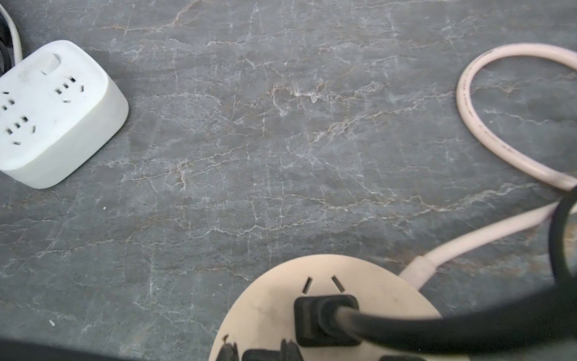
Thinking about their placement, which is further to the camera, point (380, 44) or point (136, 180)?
point (380, 44)

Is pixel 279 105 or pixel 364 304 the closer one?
pixel 364 304

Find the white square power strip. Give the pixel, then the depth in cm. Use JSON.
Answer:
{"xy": [47, 113], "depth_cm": 17.6}

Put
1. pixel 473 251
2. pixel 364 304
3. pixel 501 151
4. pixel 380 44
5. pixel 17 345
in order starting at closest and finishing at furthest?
1. pixel 17 345
2. pixel 364 304
3. pixel 473 251
4. pixel 501 151
5. pixel 380 44

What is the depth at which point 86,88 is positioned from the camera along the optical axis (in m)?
0.184

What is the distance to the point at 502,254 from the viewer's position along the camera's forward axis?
0.506 feet

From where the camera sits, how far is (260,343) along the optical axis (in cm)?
11.1

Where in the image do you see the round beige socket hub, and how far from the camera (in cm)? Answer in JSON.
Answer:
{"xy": [264, 309], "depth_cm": 11.9}

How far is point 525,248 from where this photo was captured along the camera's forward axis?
0.155 metres

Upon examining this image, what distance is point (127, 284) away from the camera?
0.500ft

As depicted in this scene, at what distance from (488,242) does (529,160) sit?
0.053 metres

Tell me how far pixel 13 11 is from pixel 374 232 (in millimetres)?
436

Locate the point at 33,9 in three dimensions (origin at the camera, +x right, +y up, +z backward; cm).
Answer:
(-28.8, 18.0, -28.8)

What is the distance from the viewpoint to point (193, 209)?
0.567 feet

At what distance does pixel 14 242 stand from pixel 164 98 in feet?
0.477

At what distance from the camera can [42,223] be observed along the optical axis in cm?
17.2

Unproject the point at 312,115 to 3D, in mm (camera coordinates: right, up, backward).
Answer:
(15, 43, -201)

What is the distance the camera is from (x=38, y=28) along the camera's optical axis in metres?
0.271

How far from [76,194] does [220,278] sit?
0.416 ft
